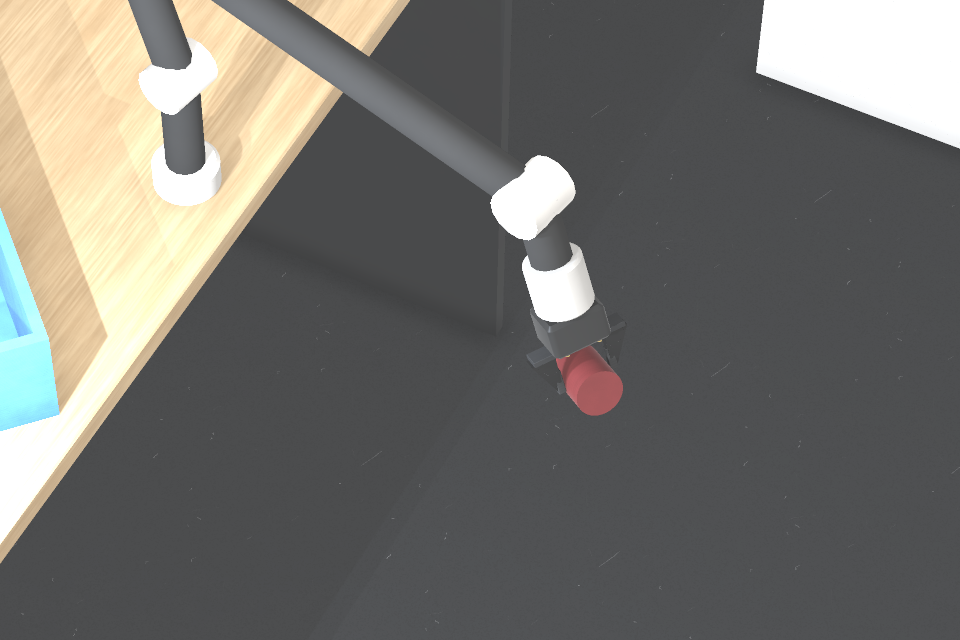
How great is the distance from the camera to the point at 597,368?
3144 millimetres

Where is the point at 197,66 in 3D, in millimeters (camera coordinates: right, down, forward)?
(-281, -252, 3285)

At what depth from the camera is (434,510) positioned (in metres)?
4.235

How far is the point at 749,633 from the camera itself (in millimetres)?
4125

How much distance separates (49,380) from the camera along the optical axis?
3193 millimetres

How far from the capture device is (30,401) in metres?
3.207

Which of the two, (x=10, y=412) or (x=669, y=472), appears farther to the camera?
(x=669, y=472)

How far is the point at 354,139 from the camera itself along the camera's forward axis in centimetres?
424.6

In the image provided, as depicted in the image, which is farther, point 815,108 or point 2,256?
point 815,108

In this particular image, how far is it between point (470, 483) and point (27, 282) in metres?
1.181

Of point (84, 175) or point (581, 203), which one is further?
point (581, 203)

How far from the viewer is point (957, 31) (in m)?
4.465

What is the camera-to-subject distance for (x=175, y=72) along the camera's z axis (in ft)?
10.735

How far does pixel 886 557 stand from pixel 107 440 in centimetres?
101.7

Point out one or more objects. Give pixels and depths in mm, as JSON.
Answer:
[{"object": "cylinder", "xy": [590, 381], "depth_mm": 3140}]

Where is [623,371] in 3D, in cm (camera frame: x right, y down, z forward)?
(19.0, 6.8, 438.0)

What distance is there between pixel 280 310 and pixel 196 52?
117.6cm

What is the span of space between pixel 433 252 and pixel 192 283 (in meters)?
1.019
